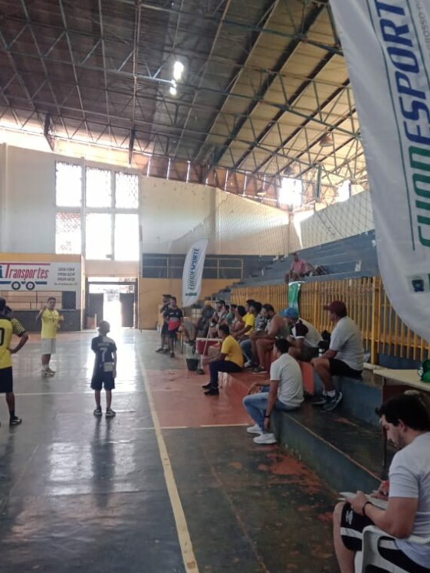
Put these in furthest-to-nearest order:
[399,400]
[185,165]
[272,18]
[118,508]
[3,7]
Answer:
[185,165]
[3,7]
[272,18]
[118,508]
[399,400]

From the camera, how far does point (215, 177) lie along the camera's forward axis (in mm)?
27714

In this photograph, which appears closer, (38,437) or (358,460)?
(358,460)

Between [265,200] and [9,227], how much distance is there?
45.0 ft

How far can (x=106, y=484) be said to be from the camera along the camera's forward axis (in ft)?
15.3

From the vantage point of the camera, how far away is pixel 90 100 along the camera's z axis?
72.6 feet

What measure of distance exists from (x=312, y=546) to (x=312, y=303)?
268 inches

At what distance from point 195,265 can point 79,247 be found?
55.7 feet

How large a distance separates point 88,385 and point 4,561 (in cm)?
659

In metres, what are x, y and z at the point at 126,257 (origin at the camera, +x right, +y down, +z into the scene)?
(-4.86, -1.64, 28.77)

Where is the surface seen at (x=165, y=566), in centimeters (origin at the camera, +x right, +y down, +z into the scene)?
(-30, 172, 321)

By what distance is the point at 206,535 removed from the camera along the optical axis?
11.9 ft

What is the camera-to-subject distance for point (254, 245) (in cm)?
2592

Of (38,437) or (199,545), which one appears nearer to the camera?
(199,545)

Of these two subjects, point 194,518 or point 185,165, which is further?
point 185,165

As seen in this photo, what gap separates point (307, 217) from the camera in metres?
21.4

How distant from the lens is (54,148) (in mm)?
28395

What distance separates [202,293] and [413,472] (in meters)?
24.3

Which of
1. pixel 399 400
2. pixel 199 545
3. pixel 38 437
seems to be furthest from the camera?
pixel 38 437

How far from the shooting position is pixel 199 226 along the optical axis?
26.8 metres

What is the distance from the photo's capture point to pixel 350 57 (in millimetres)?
2375

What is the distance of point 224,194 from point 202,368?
17.3 metres

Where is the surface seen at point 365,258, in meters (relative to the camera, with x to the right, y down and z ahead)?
(3.51, -0.65, 12.02)
